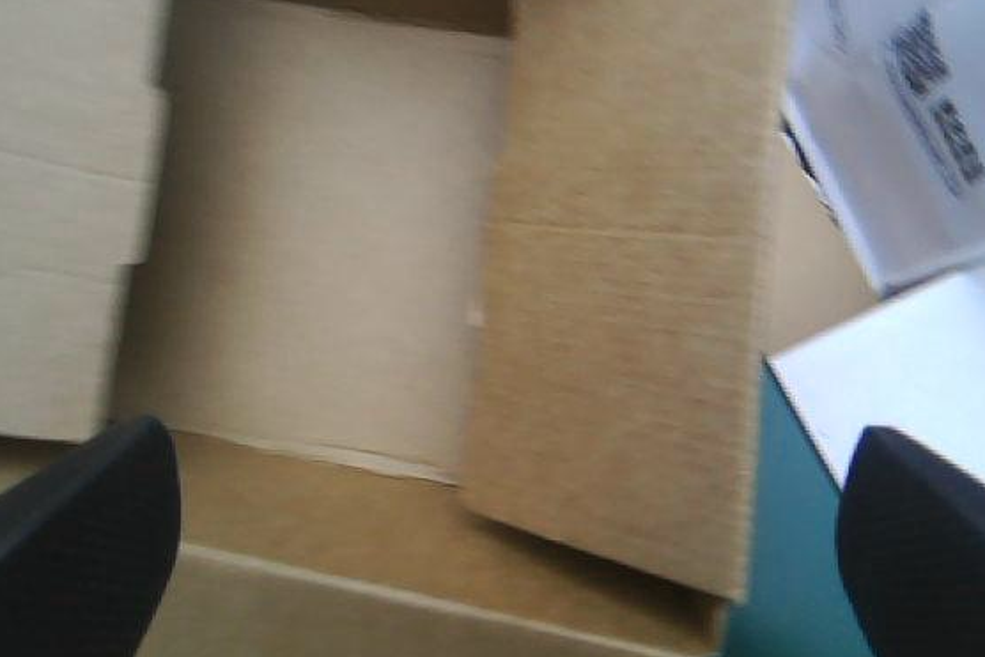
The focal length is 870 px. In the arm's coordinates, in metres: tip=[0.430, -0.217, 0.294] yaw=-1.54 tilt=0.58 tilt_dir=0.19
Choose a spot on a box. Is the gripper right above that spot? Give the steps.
Box: pixel (596, 15)
Spot straight below the gripper: (557, 454)
Gap right in the image ≈ 0.014 m
Gap up in the image ≈ 0.137 m
Image right, in the arm's axes = (cos(yaw), sin(yaw)) = (cos(-1.54), sin(-1.54)) = (0.031, -1.000)
Image up, in the arm's axes = (-sin(yaw), cos(yaw)) = (1.000, 0.031)
Move = gap right * image right + gap up * image up = 0.014 * (0.031, -1.000) + 0.137 * (1.000, 0.031) = (0.137, -0.010) m
Target = tip + move = (0.430, -0.217) + (0.137, -0.010) = (0.567, -0.227) m
Length of the move = sqrt(0.137^2 + (-0.010)^2) = 0.137 m
Lined up (within 0.02 m)? 0.137 >= 0.02, so no
